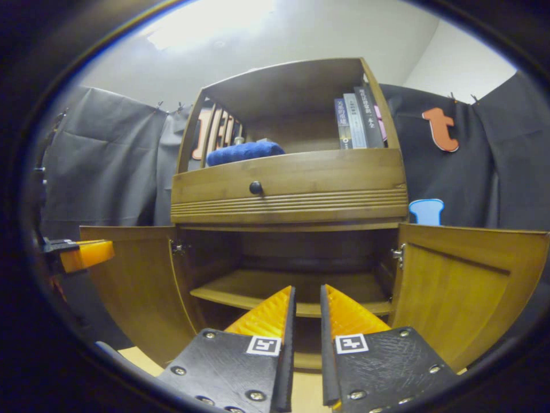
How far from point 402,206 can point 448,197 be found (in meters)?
0.583

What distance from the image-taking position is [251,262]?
73.4cm

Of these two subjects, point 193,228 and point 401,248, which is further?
point 193,228

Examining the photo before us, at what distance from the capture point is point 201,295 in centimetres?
41.4

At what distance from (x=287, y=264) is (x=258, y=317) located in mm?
617

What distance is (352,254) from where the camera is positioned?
2.001 ft

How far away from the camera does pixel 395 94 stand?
2.167 ft

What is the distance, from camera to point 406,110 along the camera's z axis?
2.072 ft

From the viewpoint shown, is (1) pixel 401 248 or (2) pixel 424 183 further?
(2) pixel 424 183

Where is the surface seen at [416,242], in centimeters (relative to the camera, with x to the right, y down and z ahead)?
(20.2, 5.9, 20.3)

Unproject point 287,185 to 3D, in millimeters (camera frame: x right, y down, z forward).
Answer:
(23, -45, 343)

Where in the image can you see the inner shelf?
(254,286)

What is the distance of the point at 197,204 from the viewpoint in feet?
1.343

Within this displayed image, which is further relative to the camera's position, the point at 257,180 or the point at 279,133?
the point at 279,133

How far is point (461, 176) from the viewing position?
49.5 centimetres

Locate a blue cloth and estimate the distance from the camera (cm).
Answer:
[244, 151], 42.0 cm

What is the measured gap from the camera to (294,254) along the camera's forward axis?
692 mm

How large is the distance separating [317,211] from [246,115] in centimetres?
71.3

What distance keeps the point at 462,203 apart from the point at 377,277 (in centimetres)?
56.3
